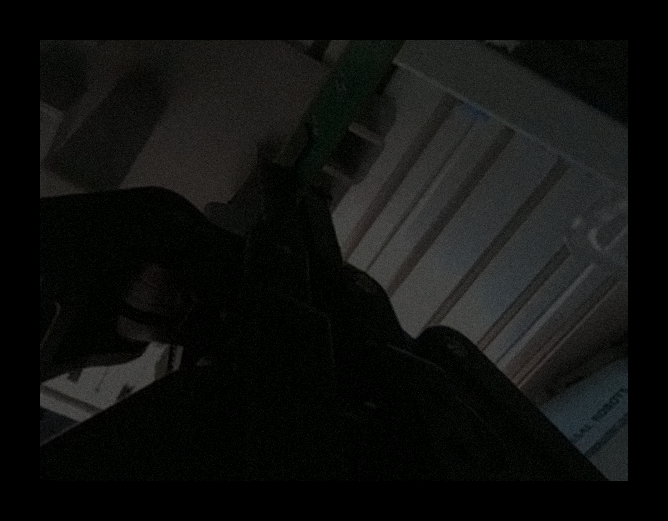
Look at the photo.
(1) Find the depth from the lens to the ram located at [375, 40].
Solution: 15.5cm
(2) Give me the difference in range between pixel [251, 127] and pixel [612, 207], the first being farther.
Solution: 11.5cm
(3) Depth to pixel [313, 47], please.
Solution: 35.2cm
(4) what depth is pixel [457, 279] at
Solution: 43.3cm
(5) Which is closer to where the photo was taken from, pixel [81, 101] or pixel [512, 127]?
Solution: pixel [512, 127]
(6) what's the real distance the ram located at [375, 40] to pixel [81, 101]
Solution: 24.9cm
